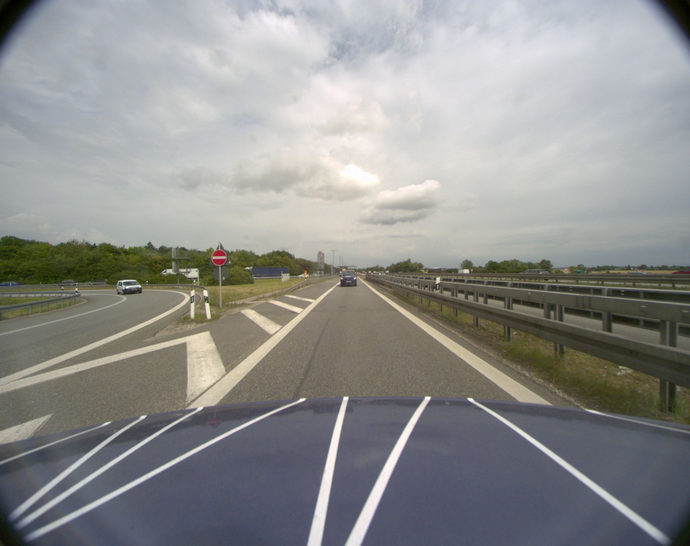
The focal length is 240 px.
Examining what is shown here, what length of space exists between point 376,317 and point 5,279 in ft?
322

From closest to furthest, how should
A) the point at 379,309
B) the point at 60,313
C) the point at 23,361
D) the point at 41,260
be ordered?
1. the point at 23,361
2. the point at 379,309
3. the point at 60,313
4. the point at 41,260

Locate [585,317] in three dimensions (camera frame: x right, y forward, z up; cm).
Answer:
(318, 322, -55)

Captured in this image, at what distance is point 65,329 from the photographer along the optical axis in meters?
9.09

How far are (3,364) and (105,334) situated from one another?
7.90 feet

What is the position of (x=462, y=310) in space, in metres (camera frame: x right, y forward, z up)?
(3.13, 6.51, -0.95)

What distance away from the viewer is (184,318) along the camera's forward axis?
994cm

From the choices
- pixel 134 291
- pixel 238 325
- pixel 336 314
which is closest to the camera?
pixel 238 325

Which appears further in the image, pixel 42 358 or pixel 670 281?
pixel 670 281

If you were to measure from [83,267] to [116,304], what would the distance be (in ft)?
229

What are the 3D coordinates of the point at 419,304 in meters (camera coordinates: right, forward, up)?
(3.60, 11.93, -1.40)

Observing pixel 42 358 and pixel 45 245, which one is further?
pixel 45 245

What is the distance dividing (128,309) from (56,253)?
86.3 metres

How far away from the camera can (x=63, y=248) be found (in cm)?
6754

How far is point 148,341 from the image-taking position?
640 centimetres

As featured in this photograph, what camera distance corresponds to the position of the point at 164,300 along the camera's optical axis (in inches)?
771

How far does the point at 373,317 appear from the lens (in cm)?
881

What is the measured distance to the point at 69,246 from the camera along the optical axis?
221 ft

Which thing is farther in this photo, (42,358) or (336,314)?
(336,314)

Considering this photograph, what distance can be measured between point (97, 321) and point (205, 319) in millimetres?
5762

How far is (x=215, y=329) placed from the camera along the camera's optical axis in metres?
7.44

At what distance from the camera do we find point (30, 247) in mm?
72570

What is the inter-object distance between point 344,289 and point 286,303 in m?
9.84
